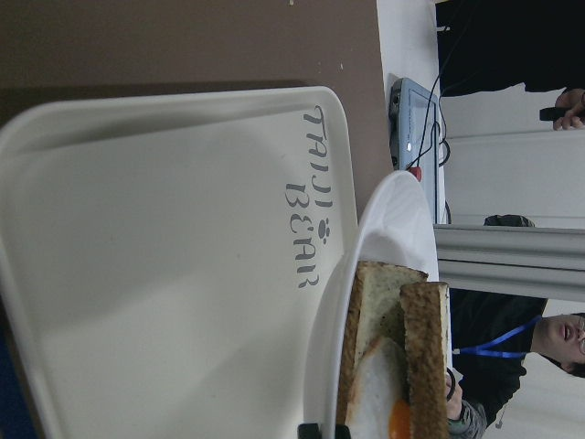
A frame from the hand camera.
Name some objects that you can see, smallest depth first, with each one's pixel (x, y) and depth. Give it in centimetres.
- fried egg: [377, 408]; 18.8 cm
- toast slice: [374, 310]; 19.7 cm
- toast slice: [423, 305]; 19.9 cm
- white tray: [166, 262]; 20.4 cm
- grey electronic device: [413, 111]; 78.8 cm
- blue lanyard: [483, 349]; 149.3 cm

